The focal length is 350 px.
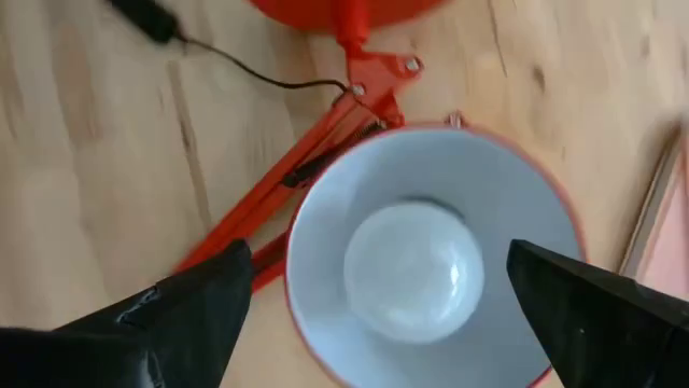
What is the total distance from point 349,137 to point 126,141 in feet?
0.611

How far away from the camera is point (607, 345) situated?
7.0 cm

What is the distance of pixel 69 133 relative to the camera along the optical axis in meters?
0.278

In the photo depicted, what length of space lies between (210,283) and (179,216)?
0.731 feet

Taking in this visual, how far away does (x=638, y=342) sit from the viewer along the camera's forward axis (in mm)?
63

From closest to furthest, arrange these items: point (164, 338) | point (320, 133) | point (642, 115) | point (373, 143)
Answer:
point (164, 338) → point (373, 143) → point (320, 133) → point (642, 115)

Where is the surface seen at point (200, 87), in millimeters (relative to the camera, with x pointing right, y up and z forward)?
(-119, 87, 277)

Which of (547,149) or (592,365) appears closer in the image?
(592,365)

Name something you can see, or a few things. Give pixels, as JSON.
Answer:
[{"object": "shade", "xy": [324, 259]}, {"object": "white bulb", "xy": [411, 271]}]

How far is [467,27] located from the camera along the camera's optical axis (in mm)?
277

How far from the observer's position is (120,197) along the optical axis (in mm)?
276

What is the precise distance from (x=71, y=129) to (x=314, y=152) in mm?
208

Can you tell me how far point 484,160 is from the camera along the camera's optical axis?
14.5 centimetres

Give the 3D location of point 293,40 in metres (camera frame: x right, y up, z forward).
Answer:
(-0.045, 0.124, 0.278)

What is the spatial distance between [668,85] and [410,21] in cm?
21.0

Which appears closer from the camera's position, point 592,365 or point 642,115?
point 592,365

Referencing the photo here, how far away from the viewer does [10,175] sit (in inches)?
10.91

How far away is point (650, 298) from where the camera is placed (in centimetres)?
6.8
